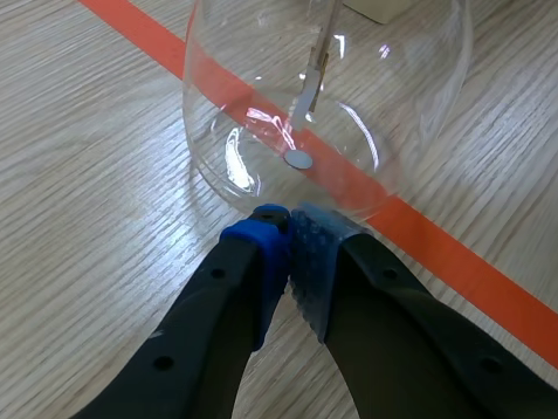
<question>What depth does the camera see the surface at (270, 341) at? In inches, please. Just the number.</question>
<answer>6.2</answer>
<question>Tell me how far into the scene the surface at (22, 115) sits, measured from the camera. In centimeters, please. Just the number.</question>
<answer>19.3</answer>
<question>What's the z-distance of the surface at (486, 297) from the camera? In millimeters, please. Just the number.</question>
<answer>178</answer>
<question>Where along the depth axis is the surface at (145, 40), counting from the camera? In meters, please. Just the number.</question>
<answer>0.227</answer>
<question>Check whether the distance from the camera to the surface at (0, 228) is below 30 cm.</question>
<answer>yes</answer>
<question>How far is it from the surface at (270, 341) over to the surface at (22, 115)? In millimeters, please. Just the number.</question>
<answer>143</answer>
